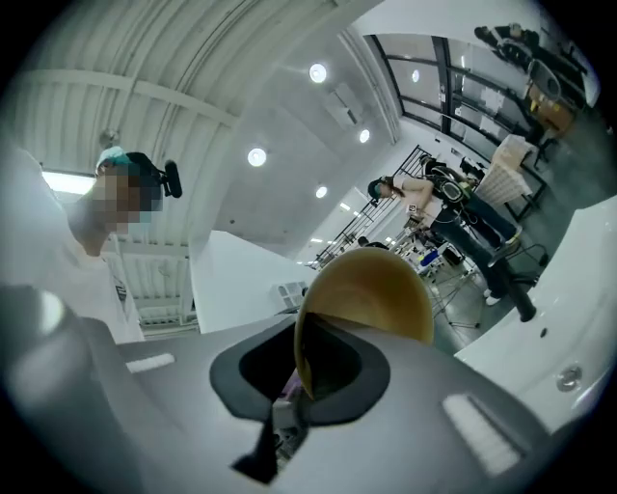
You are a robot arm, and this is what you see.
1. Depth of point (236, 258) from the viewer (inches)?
Maybe 120in.
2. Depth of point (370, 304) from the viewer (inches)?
Maybe 5in.
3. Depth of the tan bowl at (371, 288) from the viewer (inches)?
Maybe 5in.
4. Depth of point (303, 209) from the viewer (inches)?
Maybe 276in.
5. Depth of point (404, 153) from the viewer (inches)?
Maybe 195in.
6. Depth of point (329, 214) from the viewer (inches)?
Maybe 298in.
